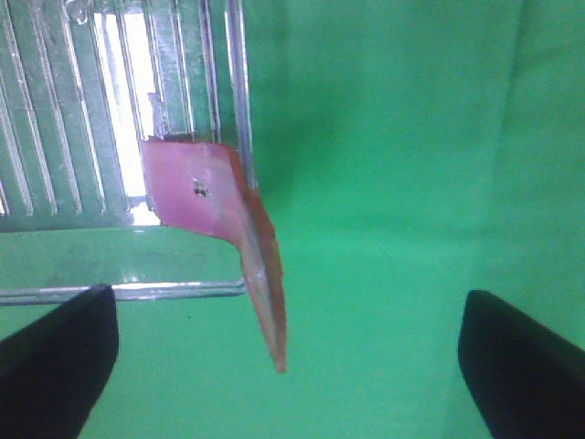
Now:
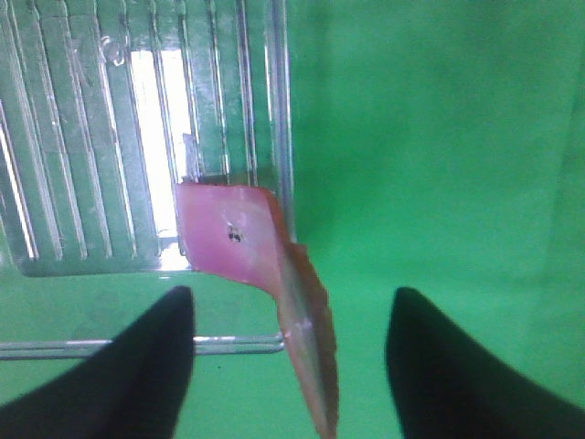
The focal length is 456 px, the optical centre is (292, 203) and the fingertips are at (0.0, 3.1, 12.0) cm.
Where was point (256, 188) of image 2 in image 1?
[219, 145]
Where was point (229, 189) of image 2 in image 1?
[194, 146]
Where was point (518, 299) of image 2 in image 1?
[463, 250]
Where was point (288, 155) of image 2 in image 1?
[246, 112]
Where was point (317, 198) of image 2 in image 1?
[277, 155]
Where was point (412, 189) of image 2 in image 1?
[367, 148]
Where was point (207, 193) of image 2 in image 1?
[172, 150]
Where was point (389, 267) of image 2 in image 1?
[346, 221]
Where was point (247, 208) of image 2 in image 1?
[211, 164]
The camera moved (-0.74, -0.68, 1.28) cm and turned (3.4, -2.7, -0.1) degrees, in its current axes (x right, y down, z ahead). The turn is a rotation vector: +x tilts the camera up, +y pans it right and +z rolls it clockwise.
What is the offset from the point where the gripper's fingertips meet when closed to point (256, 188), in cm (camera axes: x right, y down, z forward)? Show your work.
Same point in image 1: (219, 145)
Lens distortion: small
With the camera's turn undone = (219, 145) rotated by (-3.4, 2.7, 0.1) degrees = (241, 173)
Shift in x = 241 - 256 = -15 px
Pixels from centre = 241 - 292 = -51 px
Depth = (focal length * move right - pixels from centre * move ahead) / shift = (456 * (-0.74) - (-51) * 1.28) / (-15) = (-337.44 - (-65.28)) / (-15) = -272.16 / (-15) = 18.1 cm
Right of the camera = (x - centre x) * depth / focal length = (256 - 292) * 18.1 / 456 = -1.4 cm
Down from the camera = (y - centre y) * depth / focal length = (188 - 203) * 18.1 / 456 = -0.6 cm
Offset = (right, down, depth) - fingertips = (-1.4, -0.6, 18.1) - (0.0, 3.1, 12.0) = (-1.4, -3.7, 6.1) cm
Would closing now pinch that exact spot? no
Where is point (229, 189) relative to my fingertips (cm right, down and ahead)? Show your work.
Same point in image 1: (194, 146)
Lens distortion: small
With the camera's turn undone = (194, 146) rotated by (-3.4, 2.7, 0.1) degrees = (217, 174)
Shift in y = 174 - 189 = -15 px
Pixels from centre = 174 - 203 = -29 px
Depth = (focal length * move down - pixels from centre * move ahead) / shift = (456 * (-0.68) - (-29) * 1.28) / (-15) = (-310.08 - (-37.12)) / (-15) = -272.96 / (-15) = 18.2 cm
Right of the camera = (x - centre x) * depth / focal length = (229 - 292) * 18.2 / 456 = -2.5 cm
Down from the camera = (y - centre y) * depth / focal length = (189 - 203) * 18.2 / 456 = -0.6 cm
Offset = (right, down, depth) - fingertips = (-2.5, -0.6, 18.2) - (0.0, 3.1, 12.0) = (-2.5, -3.7, 6.2) cm
Would closing now pinch that exact spot? no
